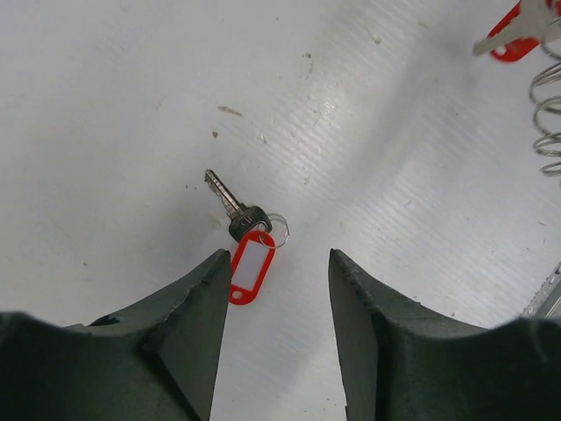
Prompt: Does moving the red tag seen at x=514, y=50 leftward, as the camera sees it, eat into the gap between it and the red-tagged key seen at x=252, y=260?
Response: Yes.

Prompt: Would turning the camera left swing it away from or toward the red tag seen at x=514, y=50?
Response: Away from.

